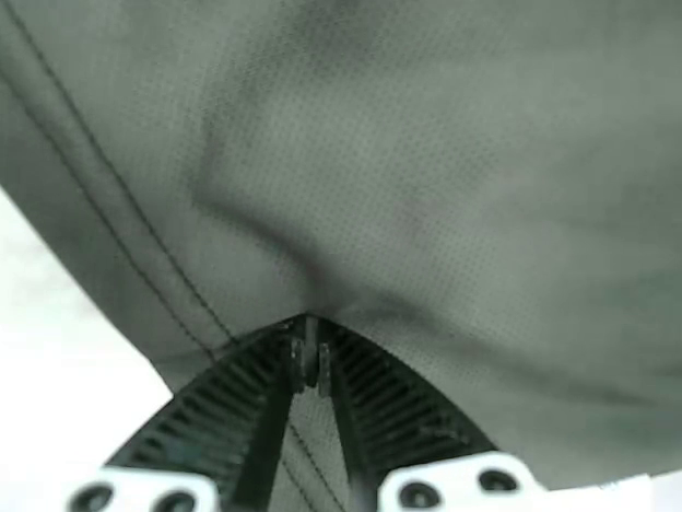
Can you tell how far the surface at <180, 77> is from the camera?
10.1 centimetres.
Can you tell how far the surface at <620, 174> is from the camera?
12.2 centimetres.
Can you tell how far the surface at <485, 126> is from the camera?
11.1 centimetres.
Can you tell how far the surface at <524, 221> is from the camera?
12.3 centimetres.
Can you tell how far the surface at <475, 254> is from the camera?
12.1 centimetres.
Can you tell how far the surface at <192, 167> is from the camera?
10.9 centimetres.
